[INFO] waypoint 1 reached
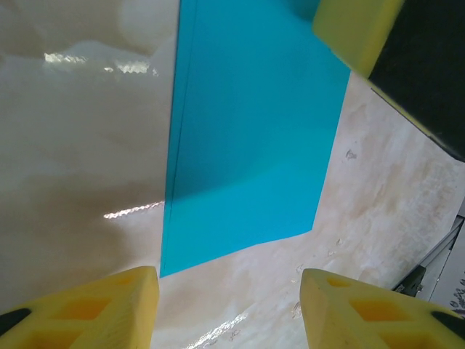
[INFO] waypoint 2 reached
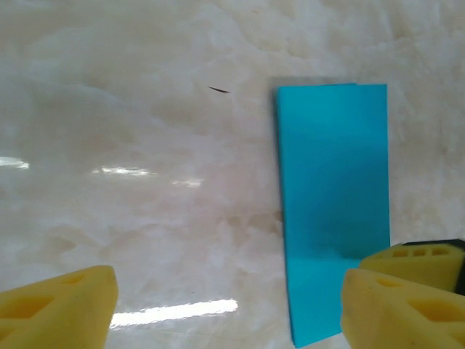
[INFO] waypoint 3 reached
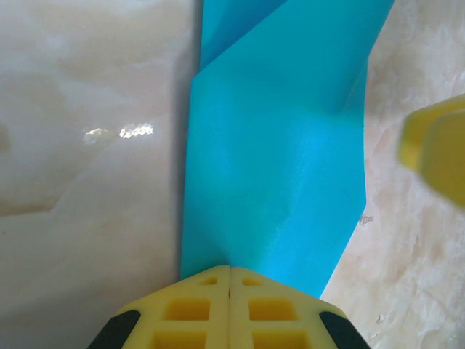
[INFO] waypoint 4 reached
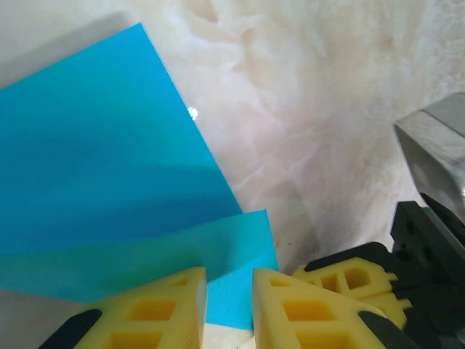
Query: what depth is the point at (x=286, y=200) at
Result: The point at (x=286, y=200) lies at roughly 14.1 cm from the camera.
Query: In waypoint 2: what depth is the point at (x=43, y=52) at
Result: The z-distance from the camera to the point at (x=43, y=52) is 12.6 cm.
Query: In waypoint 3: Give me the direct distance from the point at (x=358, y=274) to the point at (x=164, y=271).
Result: The 3D distance between the point at (x=358, y=274) and the point at (x=164, y=271) comes to 11.1 cm.
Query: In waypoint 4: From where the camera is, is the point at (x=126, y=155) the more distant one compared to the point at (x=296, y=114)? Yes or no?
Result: no
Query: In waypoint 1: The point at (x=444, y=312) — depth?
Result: Relative to the camera, the point at (x=444, y=312) sits at a depth of 6.4 cm.
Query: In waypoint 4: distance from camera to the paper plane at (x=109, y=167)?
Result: From where the picture was taken, the paper plane at (x=109, y=167) is about 8.3 cm away.
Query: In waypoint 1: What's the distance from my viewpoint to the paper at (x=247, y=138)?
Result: The estimated depth of the paper at (x=247, y=138) from the camera is 11.6 cm.
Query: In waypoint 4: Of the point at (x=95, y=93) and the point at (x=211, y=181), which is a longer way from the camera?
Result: As for the point at (x=95, y=93) and the point at (x=211, y=181), the farther away is the point at (x=211, y=181).
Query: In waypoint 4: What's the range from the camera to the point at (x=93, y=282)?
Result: The z-distance from the camera to the point at (x=93, y=282) is 8.2 cm.
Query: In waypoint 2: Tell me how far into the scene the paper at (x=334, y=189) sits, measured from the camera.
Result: The camera is separated from the paper at (x=334, y=189) by 22.4 cm.
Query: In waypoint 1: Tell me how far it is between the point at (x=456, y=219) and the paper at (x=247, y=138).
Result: The actual distance between the point at (x=456, y=219) and the paper at (x=247, y=138) is close to 61.3 cm.
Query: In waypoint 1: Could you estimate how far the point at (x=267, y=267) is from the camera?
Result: From the lens, the point at (x=267, y=267) is about 16.0 cm away.
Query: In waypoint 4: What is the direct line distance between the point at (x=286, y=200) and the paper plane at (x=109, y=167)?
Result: The segment joining the point at (x=286, y=200) and the paper plane at (x=109, y=167) has a length of 8.7 cm.
